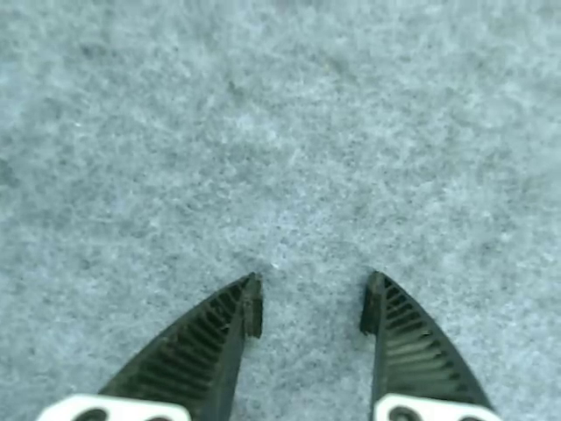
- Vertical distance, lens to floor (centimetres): 11.6
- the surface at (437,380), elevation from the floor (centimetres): 4.2
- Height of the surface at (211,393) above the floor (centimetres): 3.9
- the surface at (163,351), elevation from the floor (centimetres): 2.9
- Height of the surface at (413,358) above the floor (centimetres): 3.6
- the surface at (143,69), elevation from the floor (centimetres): 0.0
